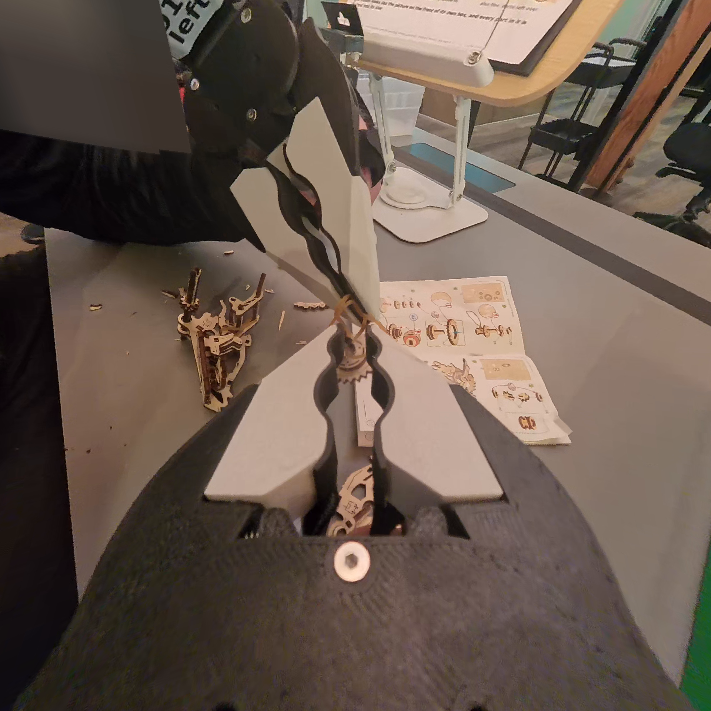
In terms of distance from the camera, does the partly built wooden model seen at (215, 346) exceed the white stand seen at (427, 207)? True or false? Answer: False
In terms of distance from the camera, does the folded instruction sheet seen at (461, 346) exceed the spot at pixel (15, 586)? True or false? Answer: True
In terms of distance from the camera, does the grey table seen at (577, 384) exceed the spot at pixel (242, 408)? True or false? Answer: True
